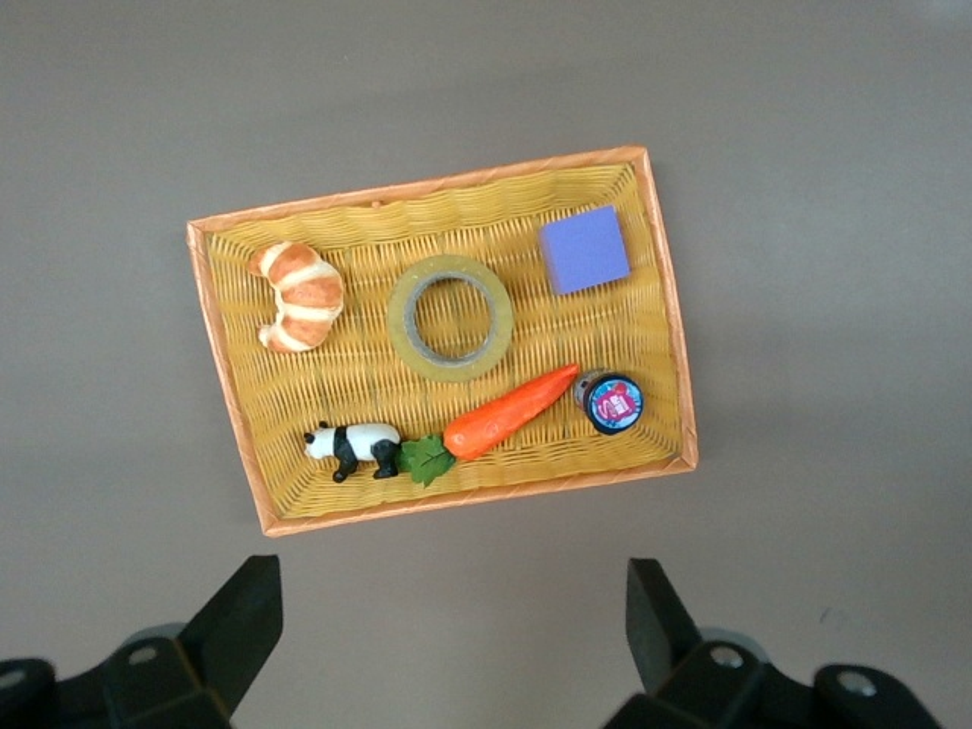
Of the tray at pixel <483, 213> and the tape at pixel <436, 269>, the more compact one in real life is the tape.
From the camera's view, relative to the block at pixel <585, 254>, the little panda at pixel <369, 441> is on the left.
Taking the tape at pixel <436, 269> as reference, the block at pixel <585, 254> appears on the right side in the photo.
